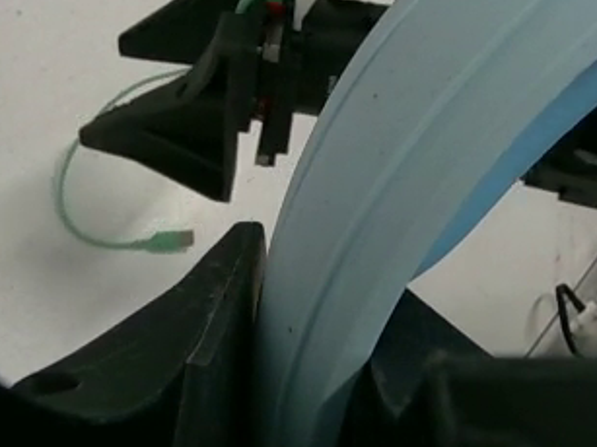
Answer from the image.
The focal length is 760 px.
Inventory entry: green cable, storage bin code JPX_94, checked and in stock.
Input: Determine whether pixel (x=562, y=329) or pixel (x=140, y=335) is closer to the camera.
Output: pixel (x=140, y=335)
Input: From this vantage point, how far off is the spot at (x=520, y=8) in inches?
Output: 3.3
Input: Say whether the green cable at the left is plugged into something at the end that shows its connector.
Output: No, the connector end of the green cable is lying loose.
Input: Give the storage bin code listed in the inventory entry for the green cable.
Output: The storage bin code is JPX_94.
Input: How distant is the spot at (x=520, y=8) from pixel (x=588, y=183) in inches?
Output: 10.6
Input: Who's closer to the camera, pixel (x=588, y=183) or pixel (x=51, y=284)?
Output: pixel (x=588, y=183)
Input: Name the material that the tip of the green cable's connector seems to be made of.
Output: The tip of the connector seems to be made of metal.
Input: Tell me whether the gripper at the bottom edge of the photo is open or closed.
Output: It is partly open, with its jaws on either side of a pale blue curved band.
